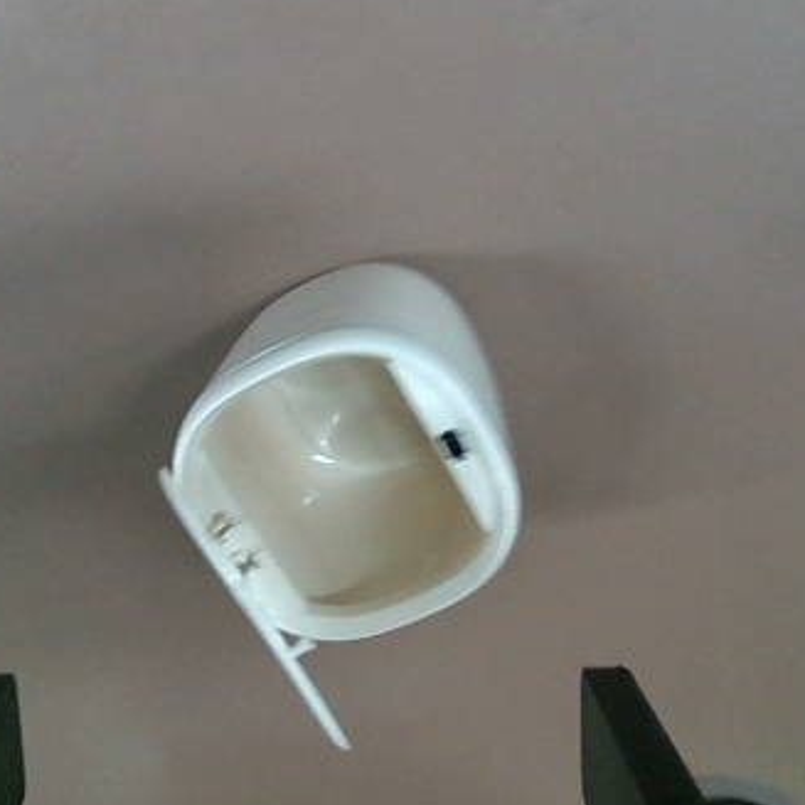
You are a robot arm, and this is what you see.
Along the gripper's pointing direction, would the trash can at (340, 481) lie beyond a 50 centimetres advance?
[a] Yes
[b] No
b
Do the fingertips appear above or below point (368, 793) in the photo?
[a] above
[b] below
a
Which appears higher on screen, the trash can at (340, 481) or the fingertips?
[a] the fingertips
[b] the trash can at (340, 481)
b
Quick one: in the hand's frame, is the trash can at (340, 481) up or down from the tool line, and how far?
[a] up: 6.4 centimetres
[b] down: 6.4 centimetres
b
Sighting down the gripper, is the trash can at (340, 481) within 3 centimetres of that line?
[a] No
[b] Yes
a
